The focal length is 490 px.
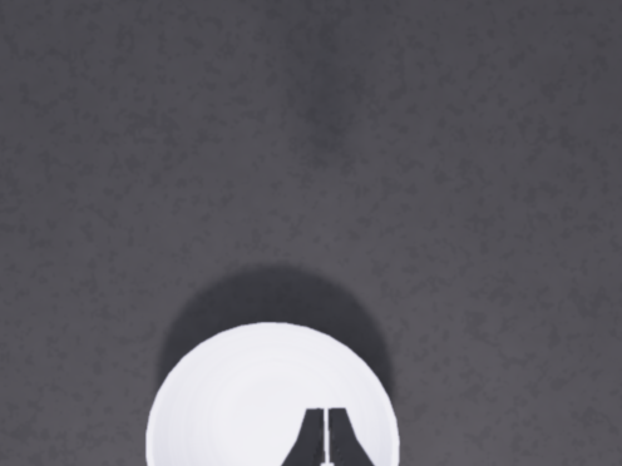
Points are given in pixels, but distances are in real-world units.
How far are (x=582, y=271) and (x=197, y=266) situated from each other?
215 millimetres

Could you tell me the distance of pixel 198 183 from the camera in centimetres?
27.7

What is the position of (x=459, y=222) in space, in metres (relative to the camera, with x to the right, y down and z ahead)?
(0.083, -0.006, 0.275)

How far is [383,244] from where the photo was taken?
0.904 ft

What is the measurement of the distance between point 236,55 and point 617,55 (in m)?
0.21

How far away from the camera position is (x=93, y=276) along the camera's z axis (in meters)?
0.28

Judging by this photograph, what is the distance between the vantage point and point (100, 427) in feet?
0.91

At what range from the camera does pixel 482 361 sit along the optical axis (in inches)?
10.80

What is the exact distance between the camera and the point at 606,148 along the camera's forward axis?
274 mm

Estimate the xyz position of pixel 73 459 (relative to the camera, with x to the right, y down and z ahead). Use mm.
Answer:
(-137, 131, 277)

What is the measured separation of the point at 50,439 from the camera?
10.93 inches

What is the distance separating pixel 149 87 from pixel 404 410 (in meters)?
0.23

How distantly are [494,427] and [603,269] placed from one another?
10.7 cm

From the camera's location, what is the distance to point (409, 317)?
0.28 m
